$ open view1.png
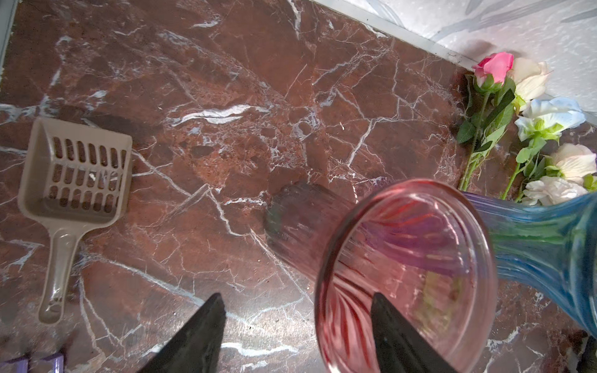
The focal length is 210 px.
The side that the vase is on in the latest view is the right.
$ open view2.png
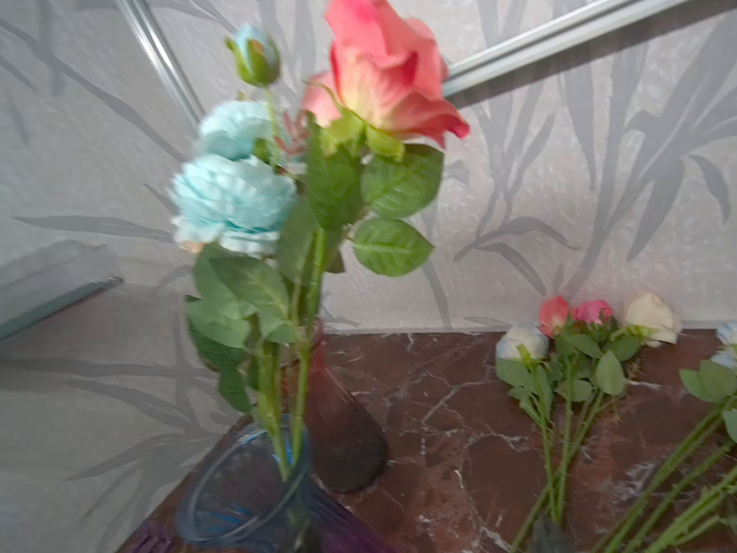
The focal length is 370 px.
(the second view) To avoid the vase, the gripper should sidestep right.
